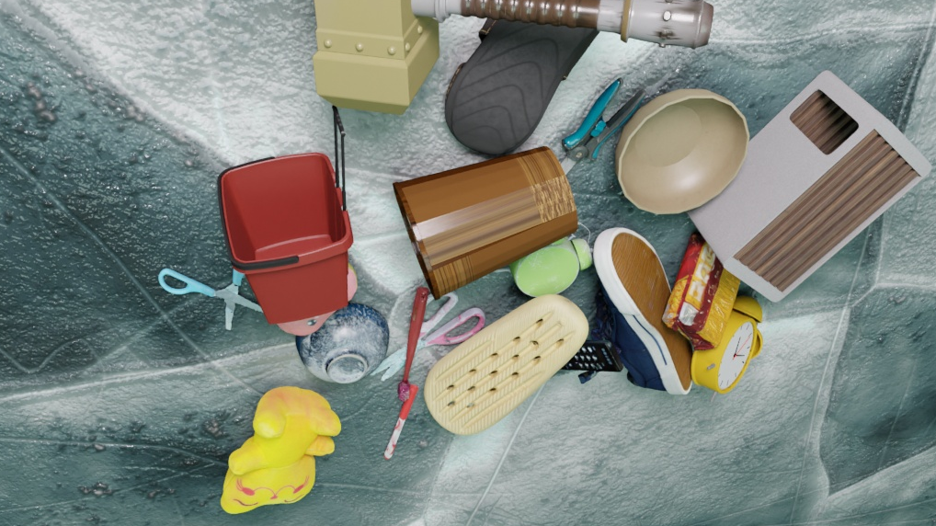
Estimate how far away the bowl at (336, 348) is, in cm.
101.8
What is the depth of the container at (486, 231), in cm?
90.3
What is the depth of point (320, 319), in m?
0.93
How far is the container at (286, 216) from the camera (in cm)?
82.6
